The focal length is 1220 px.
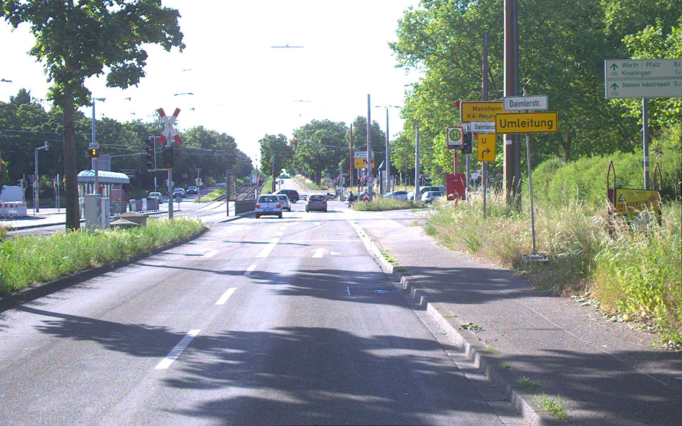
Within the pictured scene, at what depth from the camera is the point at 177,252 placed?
30632 mm

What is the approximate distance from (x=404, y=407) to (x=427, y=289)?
948 cm

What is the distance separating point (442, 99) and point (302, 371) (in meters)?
68.9

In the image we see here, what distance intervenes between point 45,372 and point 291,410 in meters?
2.79

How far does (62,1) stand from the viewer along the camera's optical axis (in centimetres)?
2696

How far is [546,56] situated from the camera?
7761 cm

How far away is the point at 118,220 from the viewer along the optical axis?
34.2 metres

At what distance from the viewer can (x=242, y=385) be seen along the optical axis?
985cm

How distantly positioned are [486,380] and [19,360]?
4308 millimetres

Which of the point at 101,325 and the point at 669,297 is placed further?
the point at 101,325

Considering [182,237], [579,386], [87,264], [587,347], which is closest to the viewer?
[579,386]

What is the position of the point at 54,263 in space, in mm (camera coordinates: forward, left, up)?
(19571, 4570, -874)

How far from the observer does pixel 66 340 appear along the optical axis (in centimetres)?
1274

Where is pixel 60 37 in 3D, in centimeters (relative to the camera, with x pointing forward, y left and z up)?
(2589, 591, 362)

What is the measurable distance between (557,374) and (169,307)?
304 inches

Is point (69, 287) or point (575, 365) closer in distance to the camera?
point (575, 365)

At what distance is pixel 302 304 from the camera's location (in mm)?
16840

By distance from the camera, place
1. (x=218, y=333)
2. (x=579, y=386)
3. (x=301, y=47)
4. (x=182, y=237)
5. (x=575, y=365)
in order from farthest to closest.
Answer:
(x=301, y=47) → (x=182, y=237) → (x=218, y=333) → (x=575, y=365) → (x=579, y=386)

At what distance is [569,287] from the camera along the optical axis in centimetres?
1672

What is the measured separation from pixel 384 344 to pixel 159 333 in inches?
105

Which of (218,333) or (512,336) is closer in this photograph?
(512,336)

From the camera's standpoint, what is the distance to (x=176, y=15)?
1071 inches

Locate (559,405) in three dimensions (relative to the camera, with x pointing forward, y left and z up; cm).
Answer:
(820, -149, -131)
